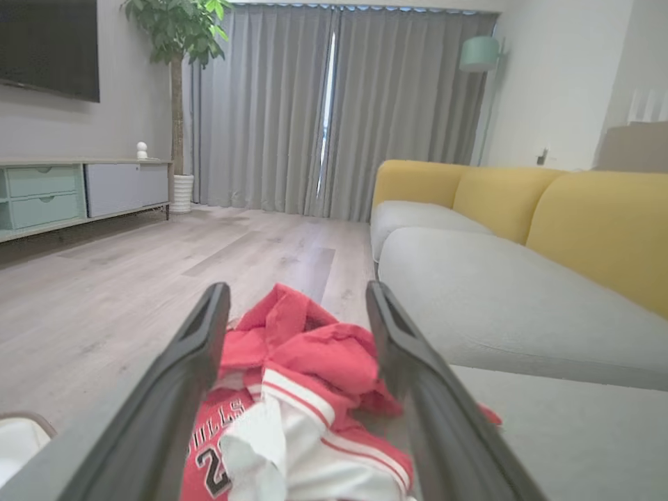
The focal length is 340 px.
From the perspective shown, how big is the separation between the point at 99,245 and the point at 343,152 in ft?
8.052

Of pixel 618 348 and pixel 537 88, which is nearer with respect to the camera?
pixel 618 348

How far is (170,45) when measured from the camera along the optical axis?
2.749 metres

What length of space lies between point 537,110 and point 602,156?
0.813m

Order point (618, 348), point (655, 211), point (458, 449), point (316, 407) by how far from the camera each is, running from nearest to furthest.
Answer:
point (458, 449), point (316, 407), point (618, 348), point (655, 211)

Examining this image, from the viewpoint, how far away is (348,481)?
0.713ft

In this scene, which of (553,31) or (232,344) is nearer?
(232,344)

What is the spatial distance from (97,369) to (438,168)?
8.454 ft

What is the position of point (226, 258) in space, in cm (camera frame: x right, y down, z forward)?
(-63.1, 4.7, 194.6)

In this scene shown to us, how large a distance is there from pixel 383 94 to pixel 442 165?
1.137 m

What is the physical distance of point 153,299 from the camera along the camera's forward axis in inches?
52.31

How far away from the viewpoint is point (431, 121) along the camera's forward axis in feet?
11.395

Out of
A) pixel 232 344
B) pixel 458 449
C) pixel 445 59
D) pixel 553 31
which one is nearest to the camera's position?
pixel 458 449

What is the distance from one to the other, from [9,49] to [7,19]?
0.453 feet

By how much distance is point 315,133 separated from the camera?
3.561m

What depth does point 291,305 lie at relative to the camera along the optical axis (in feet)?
0.949

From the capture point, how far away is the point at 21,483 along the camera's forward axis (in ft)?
0.724

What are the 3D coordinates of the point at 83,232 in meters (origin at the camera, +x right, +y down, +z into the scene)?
(-1.672, -0.124, 2.095)

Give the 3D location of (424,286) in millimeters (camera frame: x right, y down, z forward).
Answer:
(227, 92, 888)

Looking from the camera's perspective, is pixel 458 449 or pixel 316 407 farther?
pixel 316 407

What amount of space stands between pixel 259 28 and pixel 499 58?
2237mm

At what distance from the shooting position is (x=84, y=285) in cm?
136.8

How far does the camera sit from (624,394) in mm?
429
